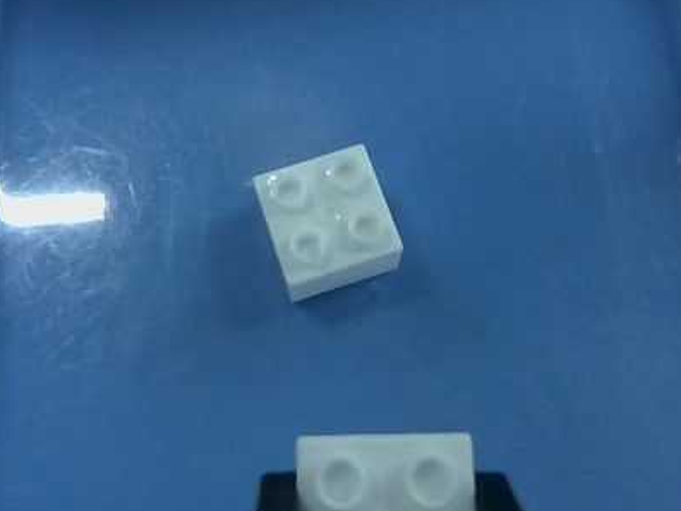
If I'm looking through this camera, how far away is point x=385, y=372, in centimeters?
Somewhere near 22.0 centimeters.
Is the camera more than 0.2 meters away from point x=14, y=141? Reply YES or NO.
YES.
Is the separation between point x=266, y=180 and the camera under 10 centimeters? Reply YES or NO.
NO.
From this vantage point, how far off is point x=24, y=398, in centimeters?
It's roughly 21.6 centimeters from the lens.
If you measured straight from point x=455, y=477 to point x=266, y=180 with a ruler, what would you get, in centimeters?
~10.1 centimeters
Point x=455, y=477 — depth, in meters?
The depth is 0.147 meters.
